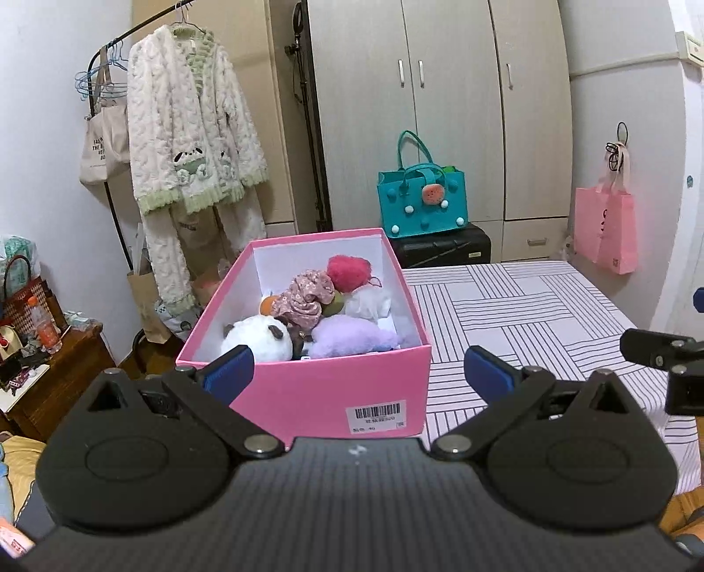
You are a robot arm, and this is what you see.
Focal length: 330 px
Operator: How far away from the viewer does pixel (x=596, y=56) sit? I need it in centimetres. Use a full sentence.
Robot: In this image, the depth of pixel (x=596, y=56) is roughly 78.0 cm.
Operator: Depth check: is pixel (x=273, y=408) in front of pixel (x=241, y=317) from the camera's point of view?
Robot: yep
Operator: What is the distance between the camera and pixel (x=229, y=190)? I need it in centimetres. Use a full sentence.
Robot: The camera is separated from pixel (x=229, y=190) by 105.1 cm.
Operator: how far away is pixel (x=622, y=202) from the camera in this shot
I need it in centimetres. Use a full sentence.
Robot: The depth of pixel (x=622, y=202) is 75.7 cm.
